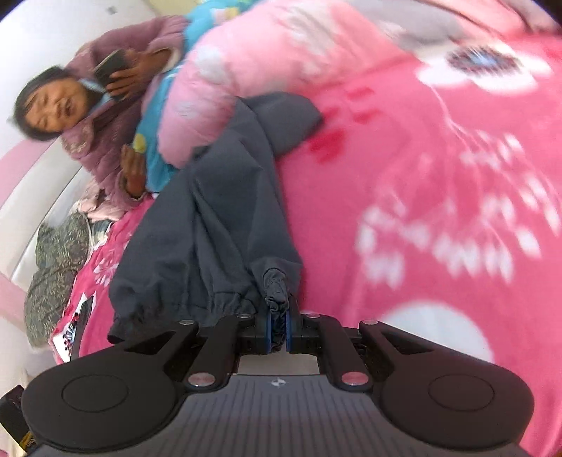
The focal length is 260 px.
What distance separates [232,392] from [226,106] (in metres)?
0.49

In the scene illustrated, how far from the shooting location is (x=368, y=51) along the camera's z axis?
34.1cm

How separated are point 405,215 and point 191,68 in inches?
18.33

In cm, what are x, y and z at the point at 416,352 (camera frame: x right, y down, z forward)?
(4.3, 3.4, 6.9)

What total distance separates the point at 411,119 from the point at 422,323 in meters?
0.23

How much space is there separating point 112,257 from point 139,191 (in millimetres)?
190

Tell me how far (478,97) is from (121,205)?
831 mm

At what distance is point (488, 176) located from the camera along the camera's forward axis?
0.15m

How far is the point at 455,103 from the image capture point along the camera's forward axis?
223 mm

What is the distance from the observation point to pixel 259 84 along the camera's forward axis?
404mm

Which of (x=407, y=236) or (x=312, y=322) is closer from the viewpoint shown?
(x=312, y=322)

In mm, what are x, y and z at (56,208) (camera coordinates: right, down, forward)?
(-820, -123, 726)

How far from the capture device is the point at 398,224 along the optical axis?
181mm

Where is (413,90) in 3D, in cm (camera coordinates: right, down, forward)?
(18.4, -20.4, 28.2)

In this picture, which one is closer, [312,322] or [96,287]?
[312,322]

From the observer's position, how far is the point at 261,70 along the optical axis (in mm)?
380

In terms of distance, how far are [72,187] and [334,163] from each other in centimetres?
102.0

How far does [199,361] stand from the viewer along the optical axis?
0.212 feet

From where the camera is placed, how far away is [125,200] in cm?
62.0

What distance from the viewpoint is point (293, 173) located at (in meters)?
0.30

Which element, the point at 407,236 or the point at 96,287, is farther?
the point at 96,287

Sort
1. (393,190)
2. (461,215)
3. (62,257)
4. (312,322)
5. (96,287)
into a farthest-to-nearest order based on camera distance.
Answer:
(62,257), (96,287), (393,190), (461,215), (312,322)

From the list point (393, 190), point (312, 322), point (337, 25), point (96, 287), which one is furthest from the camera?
point (96, 287)
